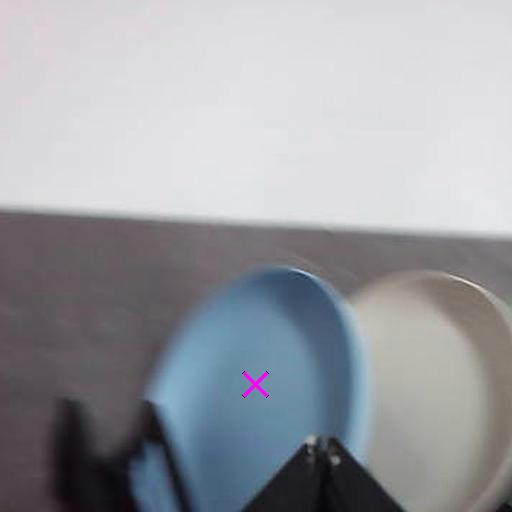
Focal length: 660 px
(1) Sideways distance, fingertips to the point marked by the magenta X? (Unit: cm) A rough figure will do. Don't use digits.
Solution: left: four centimetres
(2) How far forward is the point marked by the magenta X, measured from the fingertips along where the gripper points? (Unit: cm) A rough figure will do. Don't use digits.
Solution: twenty-seven centimetres
